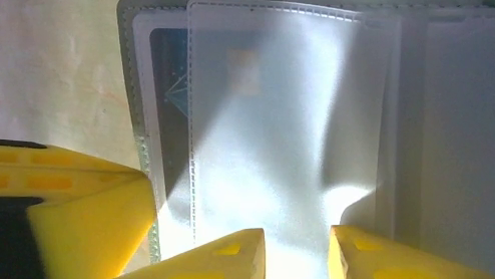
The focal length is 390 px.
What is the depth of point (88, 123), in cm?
15.9
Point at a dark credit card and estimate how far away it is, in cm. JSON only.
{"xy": [168, 111], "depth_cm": 11.2}
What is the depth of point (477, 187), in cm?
7.4
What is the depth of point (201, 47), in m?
0.10
